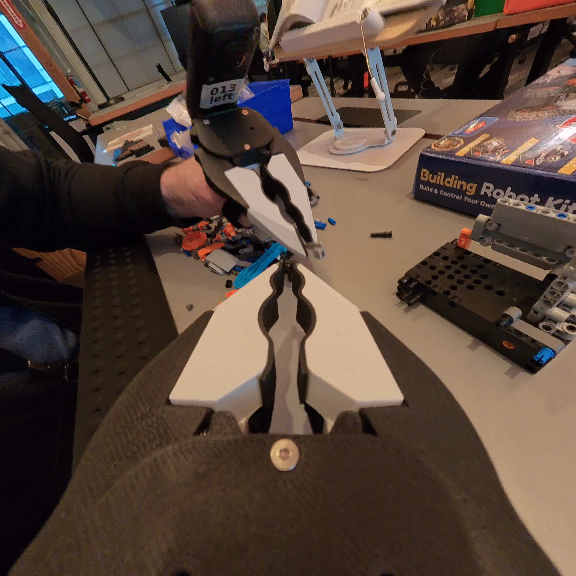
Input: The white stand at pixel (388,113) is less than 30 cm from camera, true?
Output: no
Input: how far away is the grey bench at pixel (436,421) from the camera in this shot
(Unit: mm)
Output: 59 mm
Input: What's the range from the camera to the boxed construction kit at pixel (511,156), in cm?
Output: 22.8 cm
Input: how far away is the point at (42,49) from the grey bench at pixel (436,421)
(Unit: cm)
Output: 565.9 cm
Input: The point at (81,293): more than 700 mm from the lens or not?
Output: no
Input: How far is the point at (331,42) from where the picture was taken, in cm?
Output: 33.3 cm
